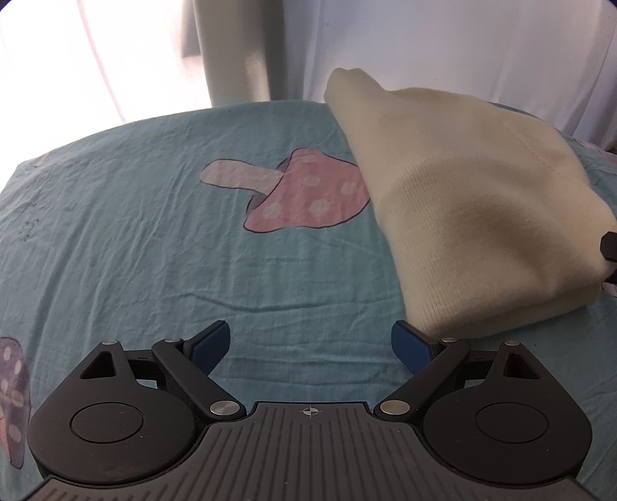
Operator: Can you see the wrinkled teal bedsheet? Reply YES or NO.
Robot: YES
Operator: is the spot at (142, 170) more distant from the lens than the spot at (392, 68)
Reply YES or NO.
Robot: NO
